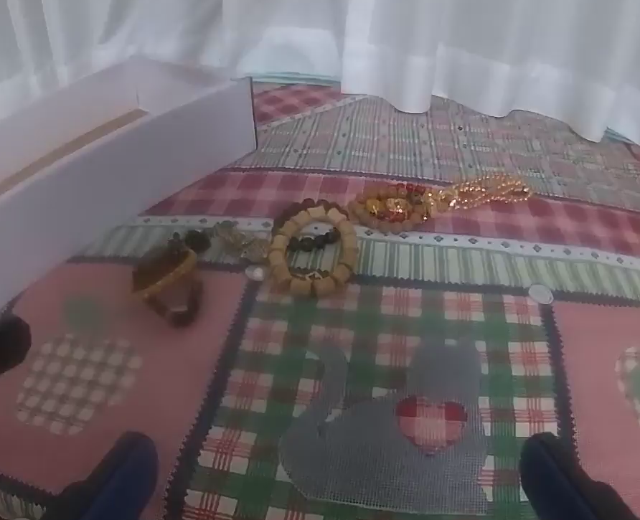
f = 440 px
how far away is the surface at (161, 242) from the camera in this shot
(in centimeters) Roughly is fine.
approximately 41 centimeters
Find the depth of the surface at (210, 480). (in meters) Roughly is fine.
approximately 0.23 meters
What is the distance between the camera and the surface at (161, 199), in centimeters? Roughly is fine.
approximately 46 centimeters
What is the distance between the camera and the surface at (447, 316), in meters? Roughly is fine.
approximately 0.33 meters
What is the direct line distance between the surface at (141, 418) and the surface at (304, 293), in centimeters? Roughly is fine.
approximately 16 centimeters
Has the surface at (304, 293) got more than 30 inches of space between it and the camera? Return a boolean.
false
